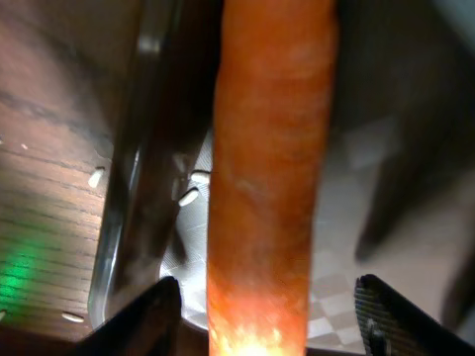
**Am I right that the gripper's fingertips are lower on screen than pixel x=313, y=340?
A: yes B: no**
B

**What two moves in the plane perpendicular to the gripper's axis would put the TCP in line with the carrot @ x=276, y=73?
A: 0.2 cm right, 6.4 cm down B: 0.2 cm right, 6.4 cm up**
B

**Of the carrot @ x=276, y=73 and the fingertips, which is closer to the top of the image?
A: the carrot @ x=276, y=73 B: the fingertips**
A

